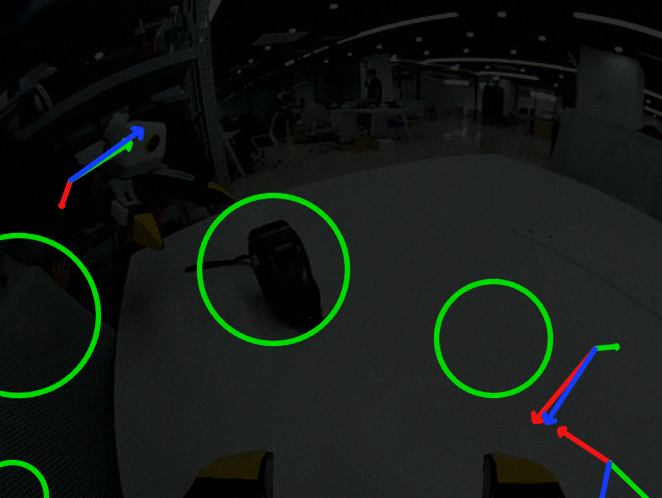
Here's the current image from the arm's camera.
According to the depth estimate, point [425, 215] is 19.0 inches from the camera.
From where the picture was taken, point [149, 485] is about 5.9 inches away.
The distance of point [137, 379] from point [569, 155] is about 48.2 inches.
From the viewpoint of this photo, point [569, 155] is 30.3 inches away.
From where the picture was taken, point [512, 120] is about 187.1 inches away.
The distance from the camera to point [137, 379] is 9.8 inches.
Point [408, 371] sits 8.7 inches from the camera.
